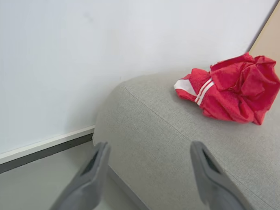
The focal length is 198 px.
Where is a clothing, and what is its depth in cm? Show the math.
Position in the image: (234, 89)
Edges: (182, 78), (278, 93)
Size in the image = √((278 - 182)² + (93 - 78)²) = 97 px
Real size ≈ 21.3 cm
Distance from the camera = focal length × real size / size in the image = 198 × 21.3 / 97 = 43.5 cm
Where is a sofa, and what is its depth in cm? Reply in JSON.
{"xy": [250, 167], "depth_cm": 38.9}
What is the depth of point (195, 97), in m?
0.467
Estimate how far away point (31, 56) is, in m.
0.432
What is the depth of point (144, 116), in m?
0.472
